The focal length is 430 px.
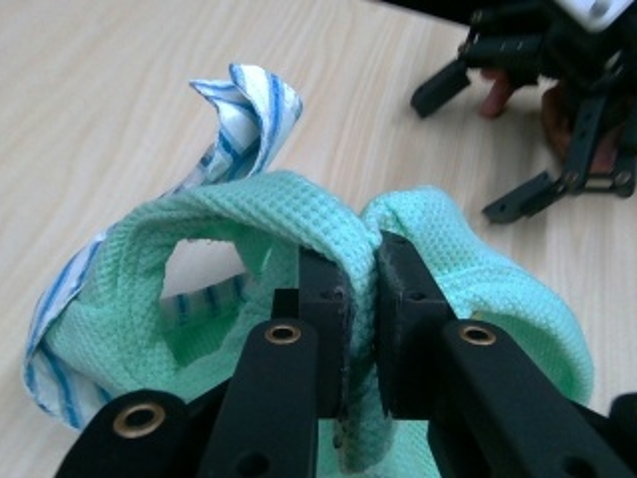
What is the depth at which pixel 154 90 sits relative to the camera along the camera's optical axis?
28.9cm

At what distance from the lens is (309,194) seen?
100 millimetres

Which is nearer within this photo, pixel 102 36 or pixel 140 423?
pixel 140 423

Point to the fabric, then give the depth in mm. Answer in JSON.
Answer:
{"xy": [363, 299], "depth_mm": 94}

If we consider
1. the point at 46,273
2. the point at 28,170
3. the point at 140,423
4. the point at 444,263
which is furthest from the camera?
the point at 28,170

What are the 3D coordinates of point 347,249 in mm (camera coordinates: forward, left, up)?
(96, -6, -2)

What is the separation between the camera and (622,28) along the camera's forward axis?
0.646 feet

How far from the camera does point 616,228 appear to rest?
27.3 centimetres

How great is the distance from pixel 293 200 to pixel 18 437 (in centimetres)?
16.6

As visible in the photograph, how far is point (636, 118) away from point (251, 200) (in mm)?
218

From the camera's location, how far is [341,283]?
0.085 m

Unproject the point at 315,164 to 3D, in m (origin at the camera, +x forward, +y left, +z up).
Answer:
(0.271, 0.002, 0.047)

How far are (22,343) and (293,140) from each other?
184 mm

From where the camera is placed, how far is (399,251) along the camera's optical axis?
0.096 meters

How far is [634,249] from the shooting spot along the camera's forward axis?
26.5 centimetres

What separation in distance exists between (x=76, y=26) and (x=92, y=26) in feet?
0.036

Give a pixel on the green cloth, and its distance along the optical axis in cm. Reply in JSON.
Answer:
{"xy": [311, 214], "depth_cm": 9.8}

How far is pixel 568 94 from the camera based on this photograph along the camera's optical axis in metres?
0.245

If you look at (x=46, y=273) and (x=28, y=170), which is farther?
(x=28, y=170)
